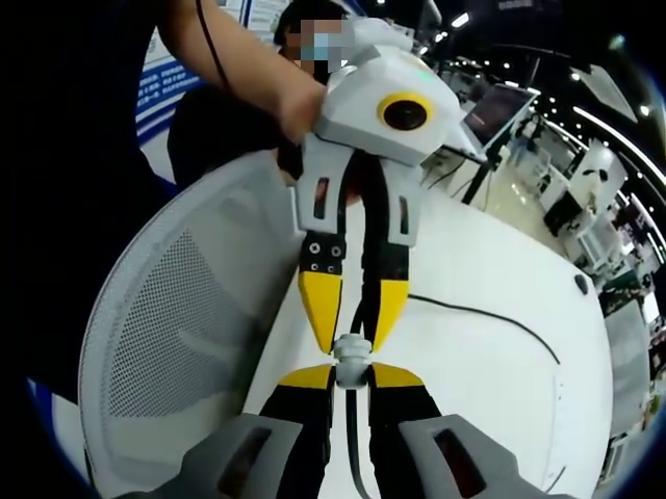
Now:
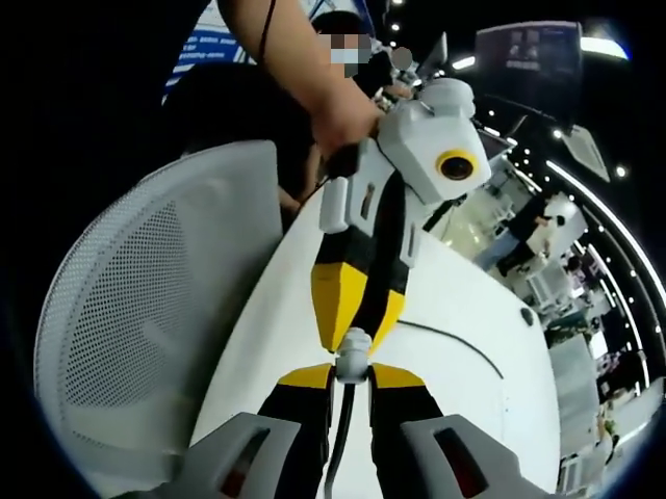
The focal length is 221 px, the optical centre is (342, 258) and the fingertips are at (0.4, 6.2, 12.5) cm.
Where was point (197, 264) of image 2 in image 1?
[226, 278]
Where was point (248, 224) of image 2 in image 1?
[271, 228]
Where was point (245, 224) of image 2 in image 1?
[268, 228]
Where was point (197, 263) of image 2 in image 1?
[225, 277]
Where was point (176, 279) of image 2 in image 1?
[206, 296]
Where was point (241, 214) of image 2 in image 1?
[261, 220]
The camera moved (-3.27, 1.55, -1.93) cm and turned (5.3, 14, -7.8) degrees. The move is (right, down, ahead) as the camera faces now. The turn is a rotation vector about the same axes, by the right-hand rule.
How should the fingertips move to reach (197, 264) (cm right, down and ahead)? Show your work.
Match in image 1: (226, 278)
Lens distortion: too large to triangulate
Depth by eye ≈ 22.1 cm
Right of the camera ≈ -17.3 cm
Down from the camera ≈ 0.7 cm
From the fingertips = (right, down, depth) − fingertips = (-17.3, 0.7, 22.1) − (0.4, 6.2, 12.5) = (-17.7, -5.5, 9.6) cm
Between the fingers? no
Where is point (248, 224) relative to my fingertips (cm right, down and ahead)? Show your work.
Match in image 1: (271, 228)
Lens distortion: too large to triangulate
Depth by eye ≈ 29.3 cm
Right of the camera ≈ -13.5 cm
Down from the camera ≈ -4.9 cm
From the fingertips = (right, down, depth) − fingertips = (-13.5, -4.9, 29.3) − (0.4, 6.2, 12.5) = (-13.9, -11.1, 16.8) cm
Between the fingers? no
